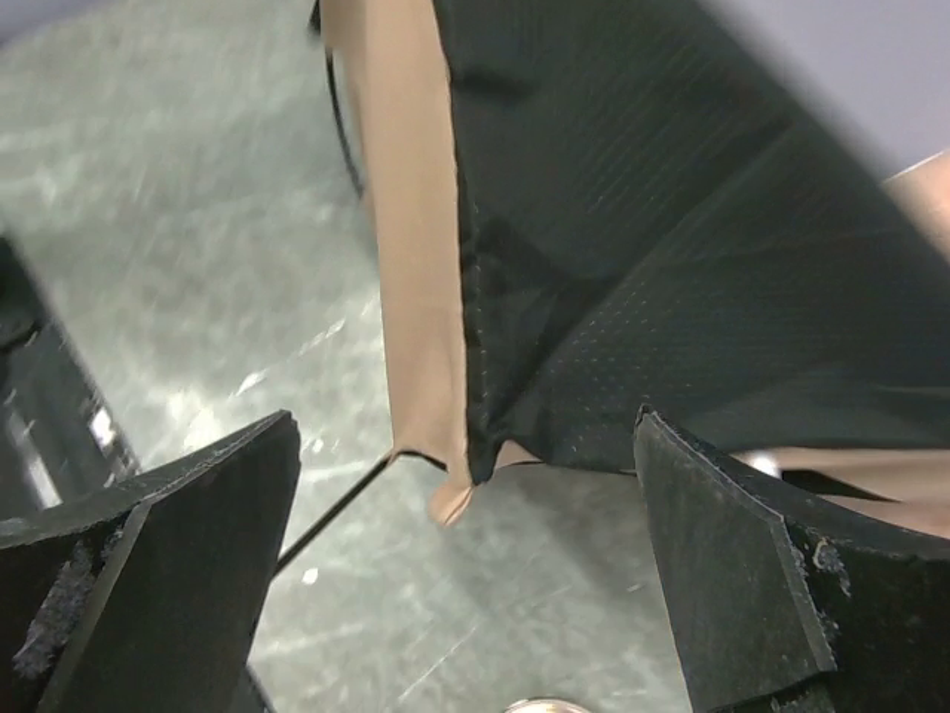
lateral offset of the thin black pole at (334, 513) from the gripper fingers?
Best guess: 12.2 centimeters left.
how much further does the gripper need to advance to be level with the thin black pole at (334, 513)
12.7 centimeters or so.
